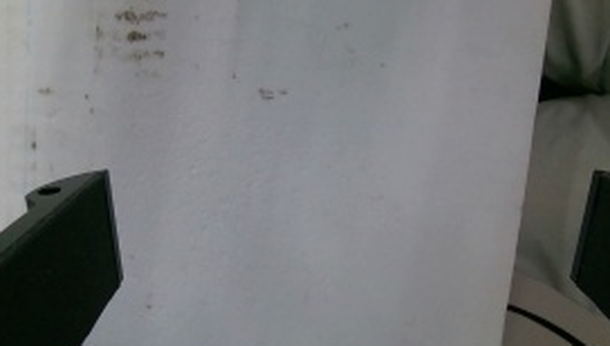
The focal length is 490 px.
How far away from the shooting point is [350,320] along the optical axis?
29.7 cm

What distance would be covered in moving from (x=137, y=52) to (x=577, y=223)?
0.38 m

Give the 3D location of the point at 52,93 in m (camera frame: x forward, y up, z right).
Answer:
(0.274, 0.045, -0.144)

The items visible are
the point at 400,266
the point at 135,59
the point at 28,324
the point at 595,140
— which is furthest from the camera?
the point at 595,140

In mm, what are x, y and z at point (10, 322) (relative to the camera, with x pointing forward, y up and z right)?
(65, -20, -40)

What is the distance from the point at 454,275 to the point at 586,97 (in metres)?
0.28

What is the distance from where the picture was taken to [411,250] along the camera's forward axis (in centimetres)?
29.5

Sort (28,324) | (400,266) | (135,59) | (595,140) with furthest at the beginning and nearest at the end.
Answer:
(595,140) → (400,266) → (135,59) → (28,324)

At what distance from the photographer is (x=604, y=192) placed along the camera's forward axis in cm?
9.1

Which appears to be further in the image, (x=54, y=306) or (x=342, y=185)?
(x=342, y=185)

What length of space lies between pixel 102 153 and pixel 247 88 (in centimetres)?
9.2

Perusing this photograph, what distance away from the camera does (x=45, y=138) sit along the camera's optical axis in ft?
0.91

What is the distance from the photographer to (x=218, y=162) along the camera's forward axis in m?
0.28

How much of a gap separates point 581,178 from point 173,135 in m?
0.35

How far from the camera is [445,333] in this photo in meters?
0.30

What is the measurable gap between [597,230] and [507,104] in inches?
8.43

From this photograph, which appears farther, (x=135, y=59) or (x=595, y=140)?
(x=595, y=140)

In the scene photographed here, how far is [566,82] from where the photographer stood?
475mm

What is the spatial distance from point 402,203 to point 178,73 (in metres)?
0.15

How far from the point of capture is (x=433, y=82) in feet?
0.94

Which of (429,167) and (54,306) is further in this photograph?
(429,167)

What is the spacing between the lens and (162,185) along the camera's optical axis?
28.3 centimetres

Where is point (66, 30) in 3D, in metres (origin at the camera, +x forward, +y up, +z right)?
(0.272, 0.080, -0.135)
